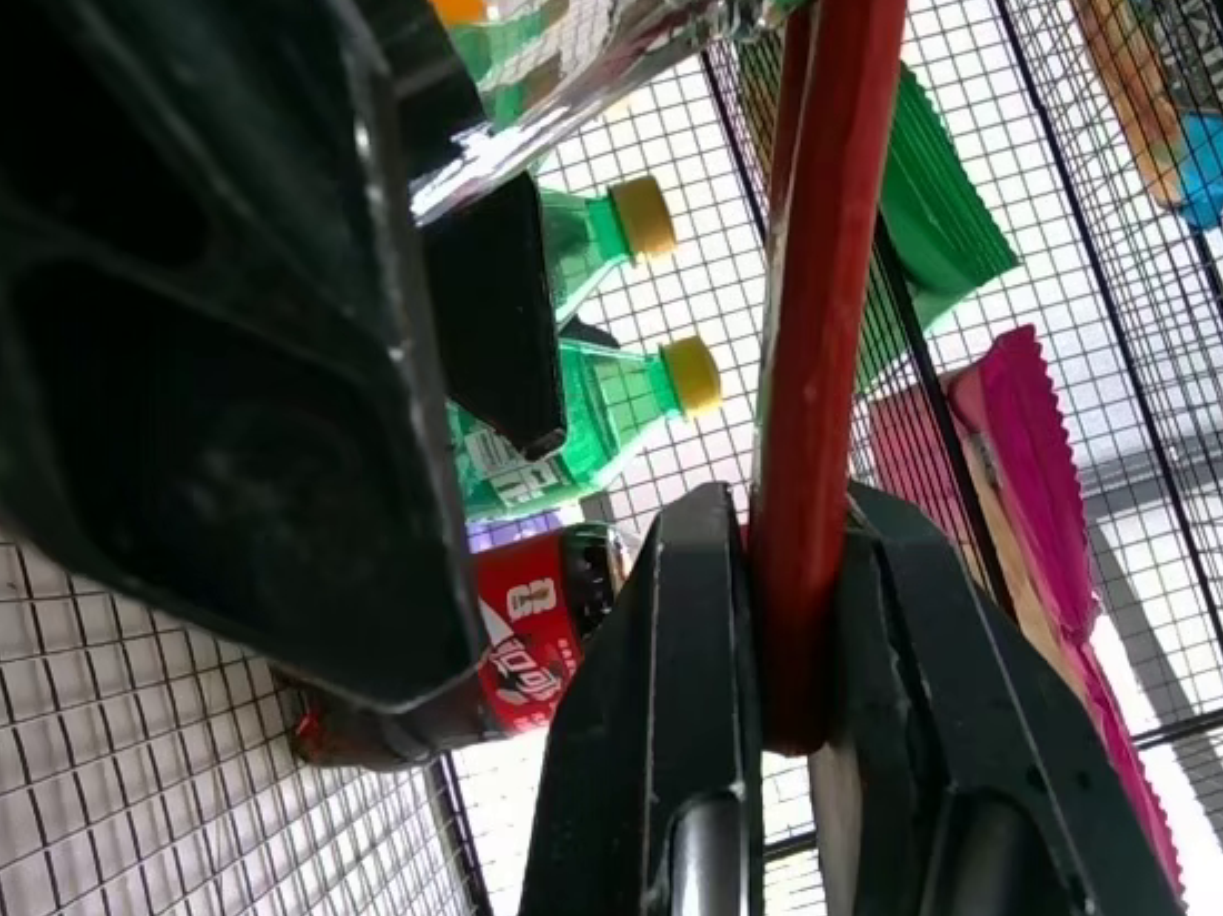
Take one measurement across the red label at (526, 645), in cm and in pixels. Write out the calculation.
Real span ≈ 5.5 cm
Endpoints: (510, 546), (540, 726)
Apparent span = sqrt((540 - 510)^2 + (726 - 546)^2) = 182 px
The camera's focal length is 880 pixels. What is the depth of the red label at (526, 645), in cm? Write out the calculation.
Depth = focal length * real span / apparent span = 880 * 5.5 / 182 = 26.6 cm
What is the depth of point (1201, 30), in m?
0.299
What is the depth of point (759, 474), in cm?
7.3
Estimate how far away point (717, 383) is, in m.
0.332
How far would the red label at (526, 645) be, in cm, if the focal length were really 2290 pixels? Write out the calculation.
Depth = focal length * real span / apparent span = 2290 * 5.5 / 182 = 69.2 cm
